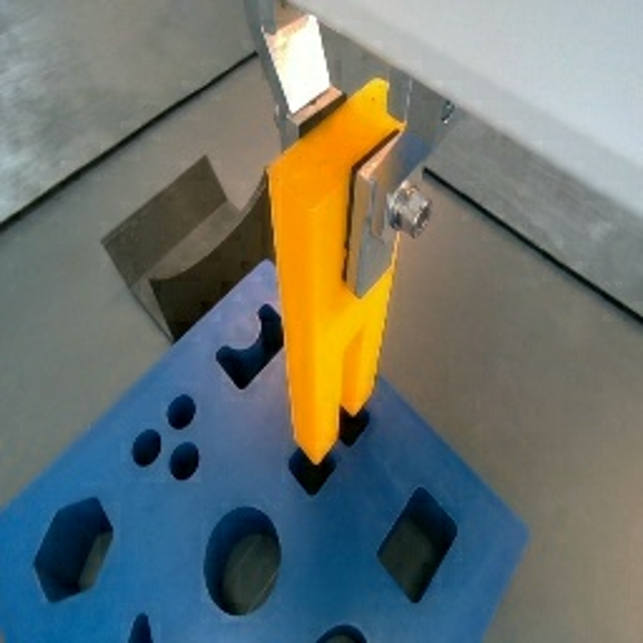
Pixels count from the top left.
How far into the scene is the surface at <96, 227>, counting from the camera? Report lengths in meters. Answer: approx. 0.40 m
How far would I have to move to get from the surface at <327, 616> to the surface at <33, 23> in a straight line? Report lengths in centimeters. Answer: approx. 47 cm
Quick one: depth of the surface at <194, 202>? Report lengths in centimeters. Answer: approx. 38 cm
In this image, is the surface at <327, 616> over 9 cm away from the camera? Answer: yes
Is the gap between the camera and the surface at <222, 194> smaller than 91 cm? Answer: yes
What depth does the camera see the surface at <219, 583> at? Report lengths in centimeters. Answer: approx. 24 cm
